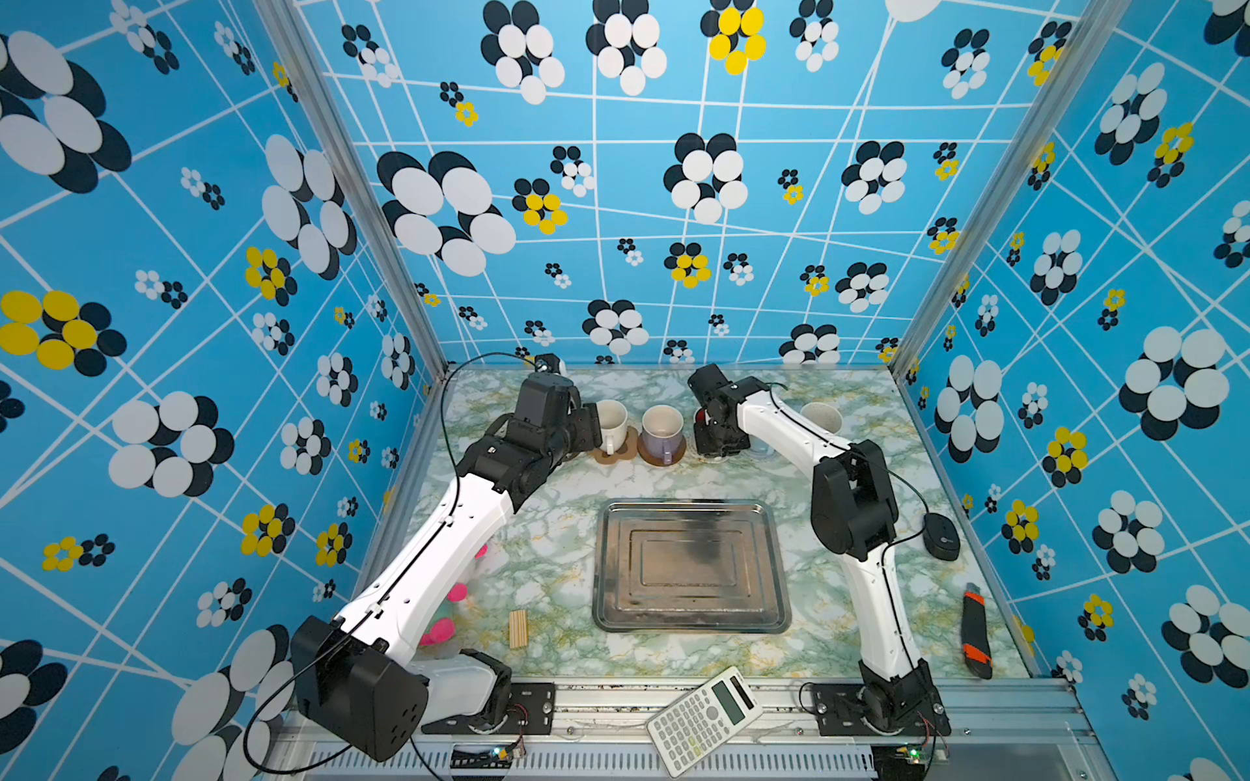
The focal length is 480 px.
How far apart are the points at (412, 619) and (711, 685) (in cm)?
53.1
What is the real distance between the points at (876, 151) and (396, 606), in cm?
101.1
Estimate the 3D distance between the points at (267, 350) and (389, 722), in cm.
57.0
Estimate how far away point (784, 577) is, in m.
0.886
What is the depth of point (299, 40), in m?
0.718
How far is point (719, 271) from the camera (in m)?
1.062
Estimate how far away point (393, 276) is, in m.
1.020
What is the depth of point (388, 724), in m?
0.408
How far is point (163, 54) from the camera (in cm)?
54.8
